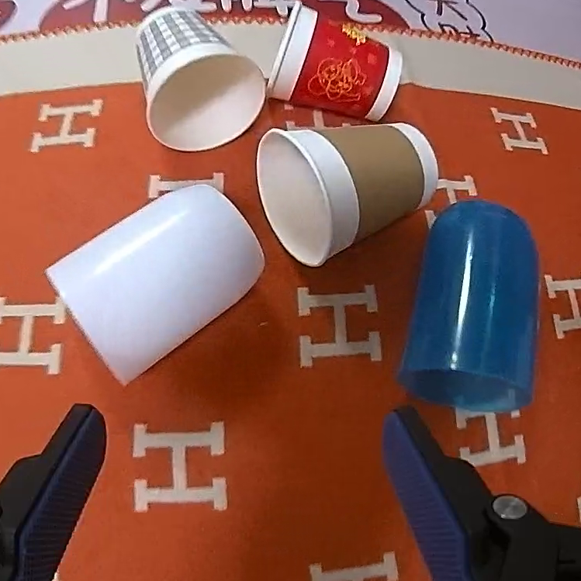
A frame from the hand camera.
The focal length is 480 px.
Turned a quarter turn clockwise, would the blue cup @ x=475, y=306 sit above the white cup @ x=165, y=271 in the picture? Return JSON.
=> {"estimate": "no"}
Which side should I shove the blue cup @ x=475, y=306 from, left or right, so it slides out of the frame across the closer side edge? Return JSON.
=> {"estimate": "left"}
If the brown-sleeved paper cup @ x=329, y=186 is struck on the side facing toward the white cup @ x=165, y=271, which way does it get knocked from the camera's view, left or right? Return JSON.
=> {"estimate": "right"}
